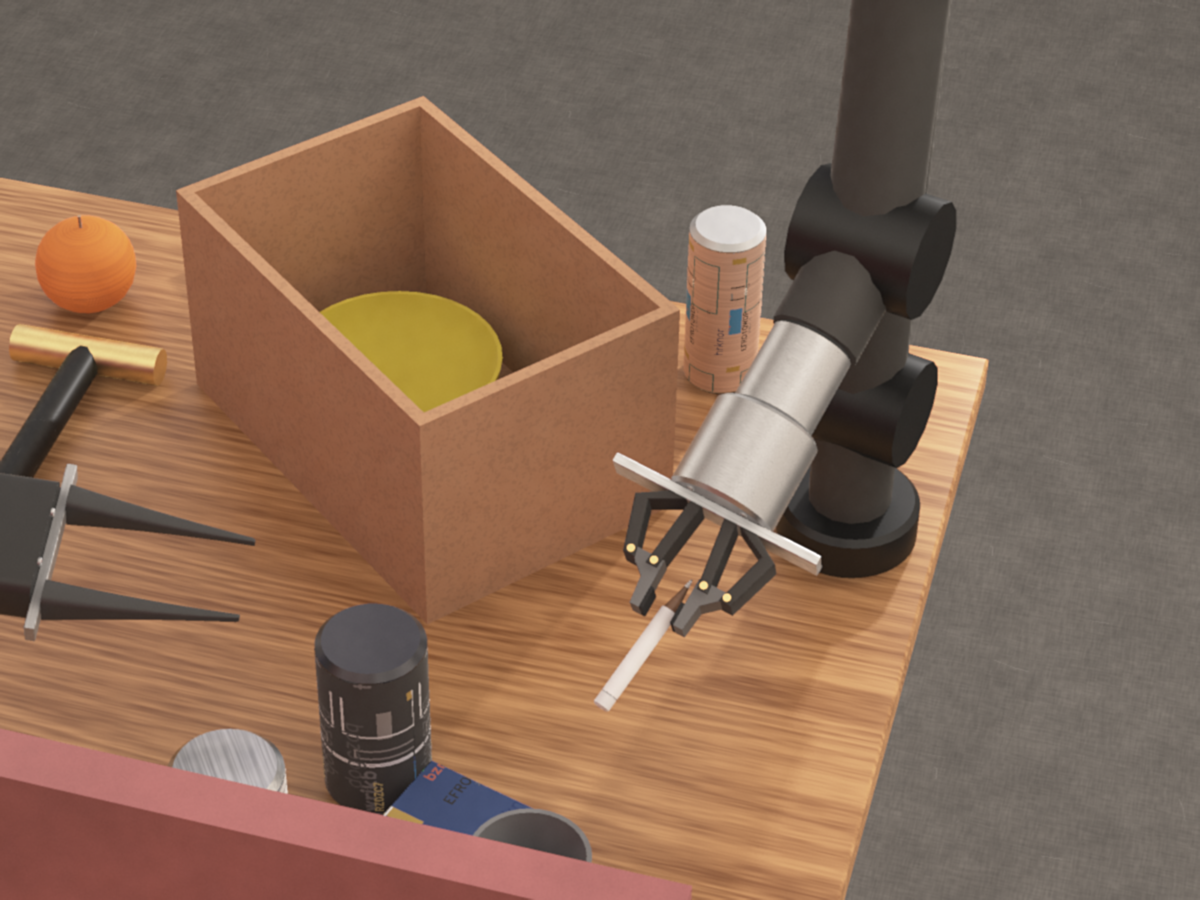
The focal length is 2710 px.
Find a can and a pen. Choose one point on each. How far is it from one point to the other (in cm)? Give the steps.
Can: pixel (372, 704), depth ≈ 157.1 cm
Pen: pixel (639, 652), depth ≈ 153.3 cm
Offset across the image ≈ 15.8 cm
Depth offset = 157.1 - 153.3 = 3.8 cm
Total distance = sqrt(offset across the image^2 + depth offset^2) = sqrt(15.8^2 + 3.8^2) = 16.3 cm
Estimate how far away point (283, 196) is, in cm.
188.4
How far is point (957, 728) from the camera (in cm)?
298.8
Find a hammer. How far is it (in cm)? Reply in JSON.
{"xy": [70, 384], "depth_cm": 190.6}
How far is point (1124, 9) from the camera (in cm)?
412.0
